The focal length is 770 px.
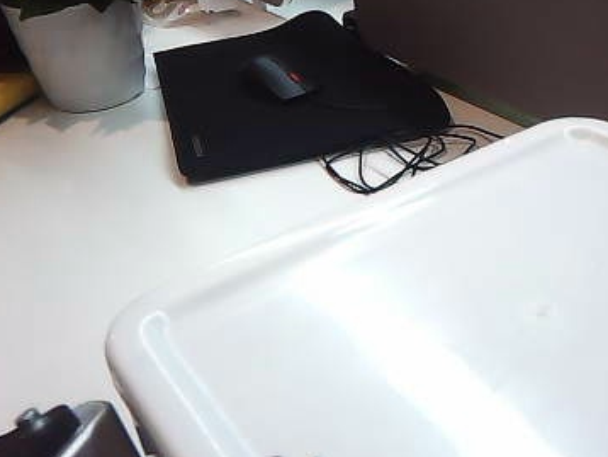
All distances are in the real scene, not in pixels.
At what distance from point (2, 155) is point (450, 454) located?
83.3 centimetres

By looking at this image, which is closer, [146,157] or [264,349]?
[264,349]

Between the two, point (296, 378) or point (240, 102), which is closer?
point (296, 378)

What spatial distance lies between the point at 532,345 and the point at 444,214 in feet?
0.175

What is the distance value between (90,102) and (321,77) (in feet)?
0.927

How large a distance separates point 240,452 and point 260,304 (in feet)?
0.145

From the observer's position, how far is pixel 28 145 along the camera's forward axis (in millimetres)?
900

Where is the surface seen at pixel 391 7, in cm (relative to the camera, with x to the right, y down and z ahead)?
(10.4, -26.3, 90.4)

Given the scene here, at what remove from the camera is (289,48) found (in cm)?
99.0

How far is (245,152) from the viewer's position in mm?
781

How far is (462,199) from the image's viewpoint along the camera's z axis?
0.698 feet

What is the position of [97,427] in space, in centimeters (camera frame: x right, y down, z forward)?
(-4.4, 4.3, 17.4)

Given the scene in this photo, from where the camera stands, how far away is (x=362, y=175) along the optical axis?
0.744 m

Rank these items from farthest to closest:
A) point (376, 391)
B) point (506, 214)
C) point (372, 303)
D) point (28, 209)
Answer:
point (28, 209) → point (506, 214) → point (372, 303) → point (376, 391)

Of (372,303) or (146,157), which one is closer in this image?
(372,303)

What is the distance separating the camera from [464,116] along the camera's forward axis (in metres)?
0.826

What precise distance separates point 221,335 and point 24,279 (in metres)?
0.533

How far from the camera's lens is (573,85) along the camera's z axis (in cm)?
68.4

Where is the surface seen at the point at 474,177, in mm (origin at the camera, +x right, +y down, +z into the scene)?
(50, -15, 222)

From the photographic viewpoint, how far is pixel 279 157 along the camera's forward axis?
77.8 cm

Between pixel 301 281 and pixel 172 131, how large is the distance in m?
0.679

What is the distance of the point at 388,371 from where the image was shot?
0.535 feet

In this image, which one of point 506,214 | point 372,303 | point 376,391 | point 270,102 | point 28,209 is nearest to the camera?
point 376,391
